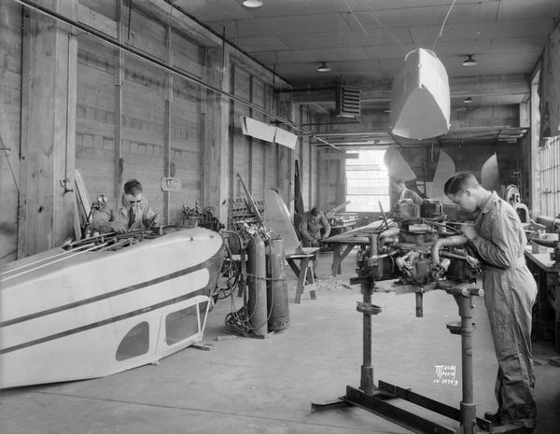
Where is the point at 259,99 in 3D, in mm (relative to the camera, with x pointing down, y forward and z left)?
(-2354, 10844, 402)

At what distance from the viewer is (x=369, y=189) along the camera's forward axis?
17.6 meters

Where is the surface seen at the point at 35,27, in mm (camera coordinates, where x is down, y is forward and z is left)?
(-1749, 5000, 2261)

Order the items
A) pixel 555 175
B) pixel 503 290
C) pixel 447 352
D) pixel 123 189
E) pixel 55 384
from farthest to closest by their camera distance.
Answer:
pixel 555 175 > pixel 123 189 > pixel 447 352 > pixel 55 384 > pixel 503 290

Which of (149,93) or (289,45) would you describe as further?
(289,45)

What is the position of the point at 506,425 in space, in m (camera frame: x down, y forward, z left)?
(1.15, 2.99, -1.25)

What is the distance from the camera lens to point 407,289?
3.09 m

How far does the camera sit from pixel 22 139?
4977mm

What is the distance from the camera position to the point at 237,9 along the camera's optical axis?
7.41 meters

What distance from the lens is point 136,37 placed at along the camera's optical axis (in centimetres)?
670

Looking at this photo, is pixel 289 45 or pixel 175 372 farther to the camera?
pixel 289 45

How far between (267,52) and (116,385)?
7220 millimetres

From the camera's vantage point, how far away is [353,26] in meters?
8.17

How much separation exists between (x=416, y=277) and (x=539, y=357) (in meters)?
2.15

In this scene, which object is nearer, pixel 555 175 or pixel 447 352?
pixel 447 352

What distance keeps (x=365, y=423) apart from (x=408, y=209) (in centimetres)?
217

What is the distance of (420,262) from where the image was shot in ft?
10.0

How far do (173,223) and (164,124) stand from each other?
4.52 ft

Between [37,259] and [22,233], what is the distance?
45.9 inches

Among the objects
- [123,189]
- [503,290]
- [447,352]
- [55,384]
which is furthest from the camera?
[123,189]

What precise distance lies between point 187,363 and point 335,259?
471 cm

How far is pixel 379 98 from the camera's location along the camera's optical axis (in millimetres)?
11664

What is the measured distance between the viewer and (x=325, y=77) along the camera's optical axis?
1149cm
